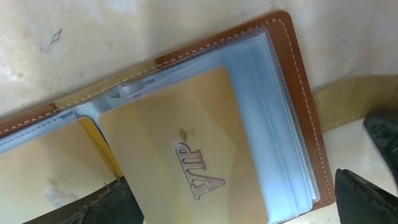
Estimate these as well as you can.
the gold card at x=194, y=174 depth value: 0.14 meters
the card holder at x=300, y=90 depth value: 0.15 meters
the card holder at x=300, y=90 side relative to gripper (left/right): right
